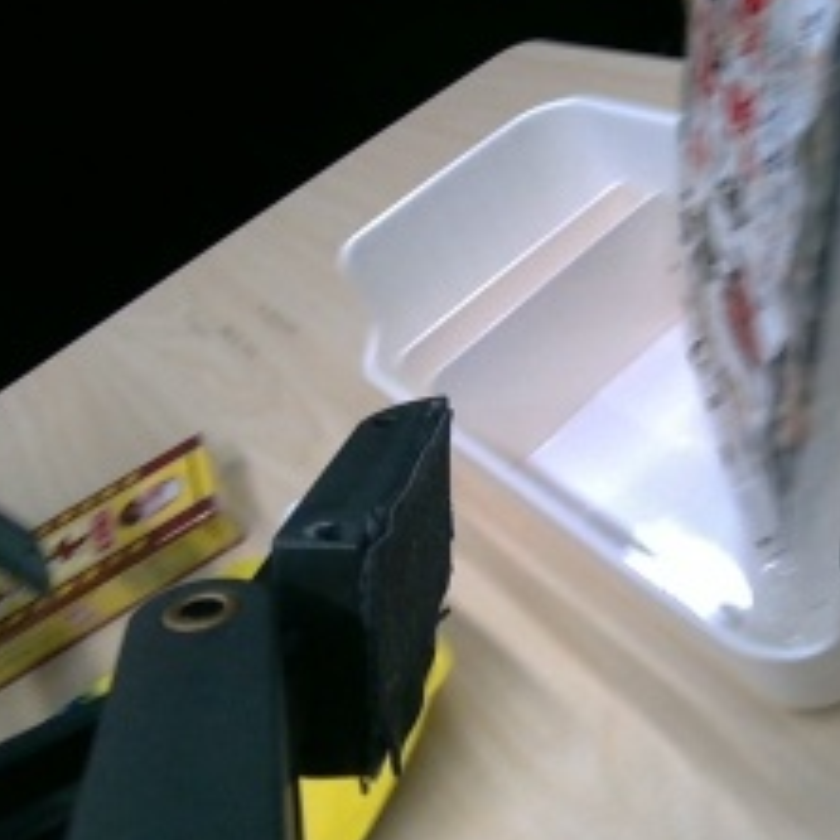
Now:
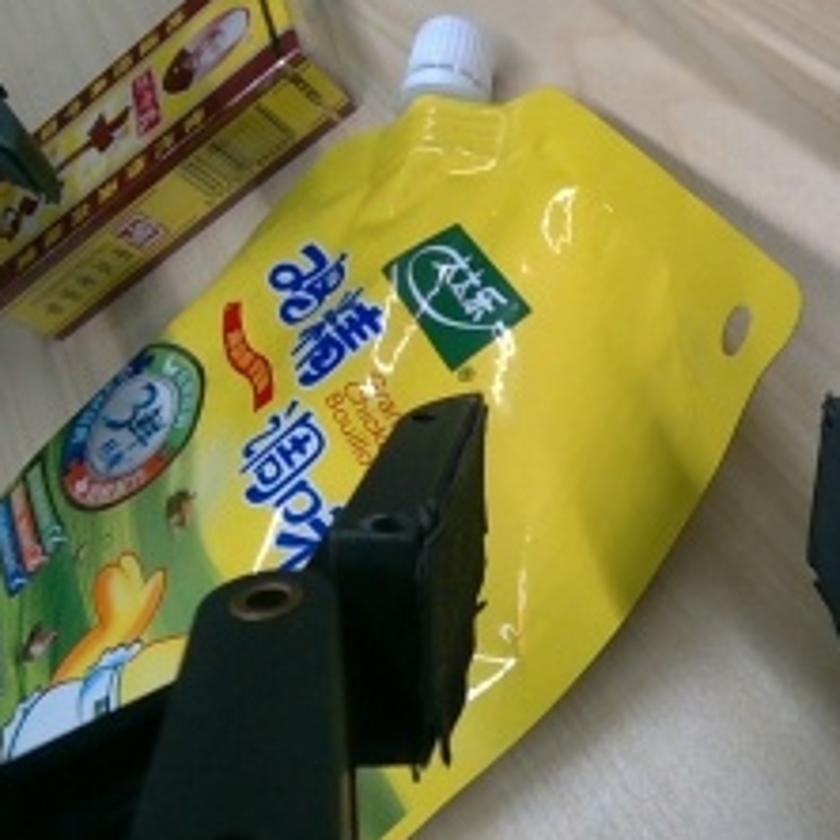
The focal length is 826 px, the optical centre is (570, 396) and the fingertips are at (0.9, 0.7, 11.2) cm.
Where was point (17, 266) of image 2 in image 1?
out of view
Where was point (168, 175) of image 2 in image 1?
[112, 580]
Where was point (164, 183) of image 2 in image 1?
[108, 585]
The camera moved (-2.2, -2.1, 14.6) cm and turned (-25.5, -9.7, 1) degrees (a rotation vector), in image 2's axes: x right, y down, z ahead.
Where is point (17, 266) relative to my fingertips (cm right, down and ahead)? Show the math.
Same point in image 1: out of view, so can't triangulate
Estimated depth ≈ 22.9 cm
Right of the camera ≈ -15.5 cm
Down from the camera ≈ -3.6 cm
From the fingertips = (right, down, depth) − fingertips = (-15.5, -3.6, 22.9) − (0.9, 0.7, 11.2) = (-16.4, -4.3, 11.7) cm
If I closed now, would that point be between the fingertips? no
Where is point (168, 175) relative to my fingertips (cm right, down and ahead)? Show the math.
Same point in image 1: (112, 580)
Lens distortion: small
With the camera's turn undone = (112, 580) rotated by (25.5, 9.7, -1) degrees = (282, 212)
Disparity in x = 282 − 168 = 114 px
Pixels from centre = 282 − 570 = -288 px
Depth = (focal length × move right − pixels from centre × move ahead) / disparity = (826 × (-2.2) − (-288) × 14.6) / 114 = (-1817.2 − (-4204.8)) / 114 = 2387.6 / 114 = 20.9 cm
Right of the camera = (x − centre x) × depth / focal length = (168 − 570) × 20.9 / 826 = -10.2 cm
Down from the camera = (y − centre y) × depth / focal length = (175 − 396) × 20.9 / 826 = -5.6 cm
From the fingertips = (right, down, depth) − fingertips = (-10.2, -5.6, 20.9) − (0.9, 0.7, 11.2) = (-11.1, -6.3, 9.7) cm
If I closed now, would that point be between the fingertips? no
